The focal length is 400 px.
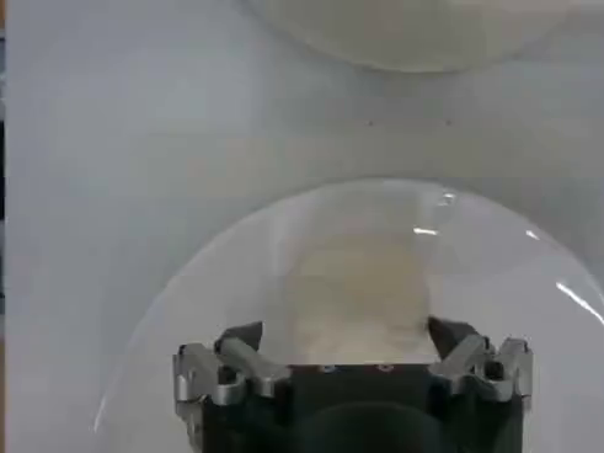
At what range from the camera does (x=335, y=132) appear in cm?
25.0

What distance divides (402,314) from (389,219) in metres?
0.06

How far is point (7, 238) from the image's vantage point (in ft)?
0.78

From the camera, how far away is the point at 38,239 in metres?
0.24

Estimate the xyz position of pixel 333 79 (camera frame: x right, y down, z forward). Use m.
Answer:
(0.021, -0.093, 0.254)

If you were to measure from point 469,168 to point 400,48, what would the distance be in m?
0.09

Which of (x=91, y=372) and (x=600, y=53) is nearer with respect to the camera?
(x=91, y=372)

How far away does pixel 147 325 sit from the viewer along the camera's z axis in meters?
0.21

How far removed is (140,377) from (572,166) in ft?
0.95

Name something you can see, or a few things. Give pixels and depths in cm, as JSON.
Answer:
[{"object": "baozi", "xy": [356, 297], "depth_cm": 22.9}]

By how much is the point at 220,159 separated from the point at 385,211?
104mm

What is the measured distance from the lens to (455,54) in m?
0.26

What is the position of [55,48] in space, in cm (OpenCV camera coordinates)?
(-14.9, -10.8, 25.3)

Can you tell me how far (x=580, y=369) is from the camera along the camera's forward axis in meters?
0.23

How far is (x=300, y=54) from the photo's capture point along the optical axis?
256 mm

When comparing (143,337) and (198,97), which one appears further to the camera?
(198,97)

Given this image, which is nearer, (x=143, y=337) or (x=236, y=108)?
(x=143, y=337)

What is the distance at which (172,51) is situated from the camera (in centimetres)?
25.4
